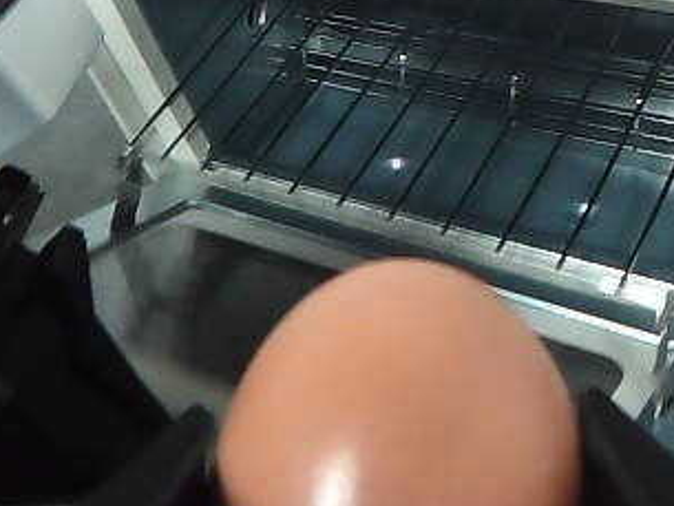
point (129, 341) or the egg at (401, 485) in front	egg at (401, 485)
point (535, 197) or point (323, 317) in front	point (323, 317)
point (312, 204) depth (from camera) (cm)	46.4
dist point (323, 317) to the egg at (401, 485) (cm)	2.3
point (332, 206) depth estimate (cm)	45.6
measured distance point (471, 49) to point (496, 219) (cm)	10.5
